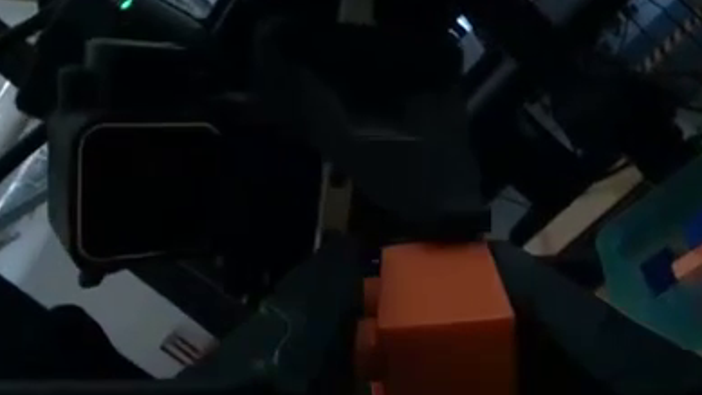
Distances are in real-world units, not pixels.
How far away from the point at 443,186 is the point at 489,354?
0.147ft

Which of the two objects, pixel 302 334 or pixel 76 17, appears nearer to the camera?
pixel 302 334

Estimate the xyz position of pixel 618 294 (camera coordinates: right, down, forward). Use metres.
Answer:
(0.212, 0.077, 0.463)

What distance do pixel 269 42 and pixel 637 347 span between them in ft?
0.390

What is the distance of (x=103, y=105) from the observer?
0.591 feet

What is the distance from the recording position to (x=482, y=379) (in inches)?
3.14

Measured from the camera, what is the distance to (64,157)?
0.179m

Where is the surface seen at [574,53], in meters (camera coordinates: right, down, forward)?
(0.206, -0.133, 0.526)

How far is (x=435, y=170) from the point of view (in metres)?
0.124

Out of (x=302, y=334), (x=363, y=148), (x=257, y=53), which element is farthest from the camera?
(x=257, y=53)

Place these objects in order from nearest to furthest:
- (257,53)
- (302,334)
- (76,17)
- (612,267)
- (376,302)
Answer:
(302,334) → (376,302) → (257,53) → (76,17) → (612,267)

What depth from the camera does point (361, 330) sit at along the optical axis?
84 mm

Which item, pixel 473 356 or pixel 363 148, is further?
pixel 363 148

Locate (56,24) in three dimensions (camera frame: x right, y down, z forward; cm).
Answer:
(-11.5, -6.8, 22.9)

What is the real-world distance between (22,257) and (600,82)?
4.398m

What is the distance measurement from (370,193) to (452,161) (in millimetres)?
19

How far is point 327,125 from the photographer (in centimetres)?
14.5

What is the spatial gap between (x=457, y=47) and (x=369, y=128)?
4.9cm

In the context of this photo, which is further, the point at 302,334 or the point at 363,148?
the point at 363,148

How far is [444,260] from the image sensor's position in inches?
3.83

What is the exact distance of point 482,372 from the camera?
0.080m

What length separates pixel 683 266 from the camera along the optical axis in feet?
1.537
